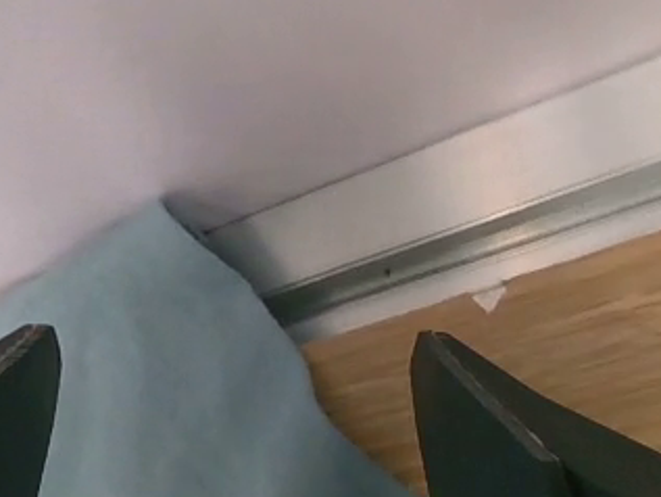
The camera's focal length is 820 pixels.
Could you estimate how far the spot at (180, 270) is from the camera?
Roughly 17.8cm from the viewpoint.
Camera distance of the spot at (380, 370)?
Approximately 15.9cm.
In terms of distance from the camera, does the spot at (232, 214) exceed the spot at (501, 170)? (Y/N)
Y
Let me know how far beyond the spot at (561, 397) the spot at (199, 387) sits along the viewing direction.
Estimated 2.6cm.
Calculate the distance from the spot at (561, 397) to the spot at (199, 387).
The distance is about 7.3cm.
